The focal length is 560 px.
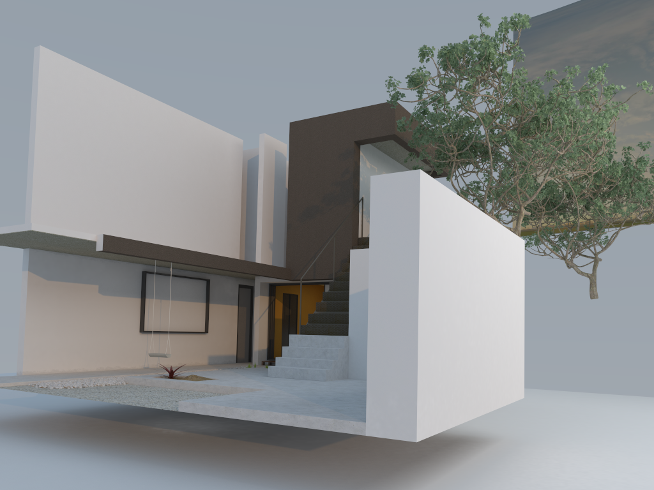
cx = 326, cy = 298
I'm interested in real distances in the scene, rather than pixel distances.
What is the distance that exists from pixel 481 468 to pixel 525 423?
3821 mm

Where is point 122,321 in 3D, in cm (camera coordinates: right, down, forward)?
(-413, 47, 1141)

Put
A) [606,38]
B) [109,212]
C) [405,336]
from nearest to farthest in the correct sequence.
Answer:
[405,336]
[109,212]
[606,38]

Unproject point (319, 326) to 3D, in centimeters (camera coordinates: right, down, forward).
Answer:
(-15, 53, 1031)

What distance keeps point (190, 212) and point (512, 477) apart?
373 inches

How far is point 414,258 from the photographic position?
4906 millimetres

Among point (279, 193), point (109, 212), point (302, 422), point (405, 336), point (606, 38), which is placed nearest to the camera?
point (405, 336)

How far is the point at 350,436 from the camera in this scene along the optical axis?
27.6 ft

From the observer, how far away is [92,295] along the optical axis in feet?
35.5

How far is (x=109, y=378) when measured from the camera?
31.2 feet

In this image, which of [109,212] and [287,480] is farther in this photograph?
[109,212]

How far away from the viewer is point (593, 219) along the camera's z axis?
50.0 feet

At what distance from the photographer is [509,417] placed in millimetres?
10730

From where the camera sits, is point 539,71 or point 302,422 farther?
point 539,71

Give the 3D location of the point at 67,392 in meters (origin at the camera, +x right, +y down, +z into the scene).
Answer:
(-3.56, 1.30, 7.72)

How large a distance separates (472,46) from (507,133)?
1.52 meters

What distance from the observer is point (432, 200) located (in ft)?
17.0

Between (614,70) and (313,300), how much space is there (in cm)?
1437

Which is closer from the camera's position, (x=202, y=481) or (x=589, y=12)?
(x=202, y=481)

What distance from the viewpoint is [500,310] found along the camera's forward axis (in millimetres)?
7238

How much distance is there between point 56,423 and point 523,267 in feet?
25.2

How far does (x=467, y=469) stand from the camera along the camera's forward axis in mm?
6551

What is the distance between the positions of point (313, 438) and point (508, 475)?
9.64 feet
